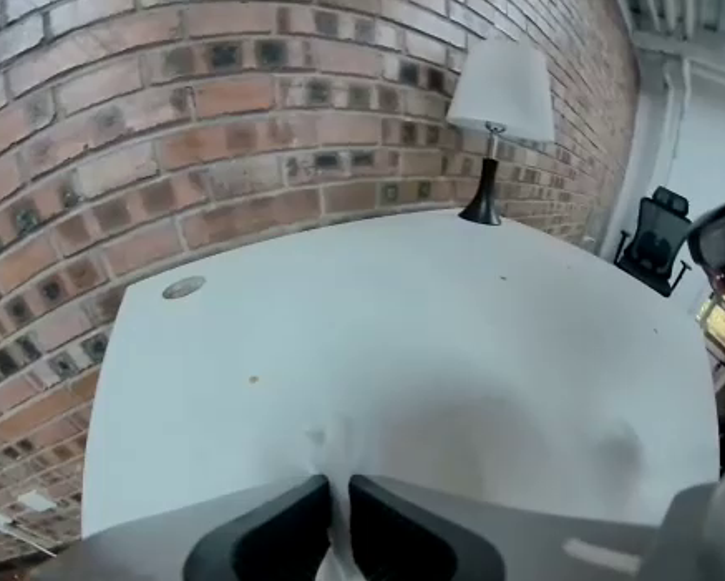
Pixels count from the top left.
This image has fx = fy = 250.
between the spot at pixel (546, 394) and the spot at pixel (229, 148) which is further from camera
the spot at pixel (229, 148)
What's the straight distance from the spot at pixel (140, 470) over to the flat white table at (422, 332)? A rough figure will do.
226 mm
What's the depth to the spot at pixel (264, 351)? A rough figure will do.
182 mm
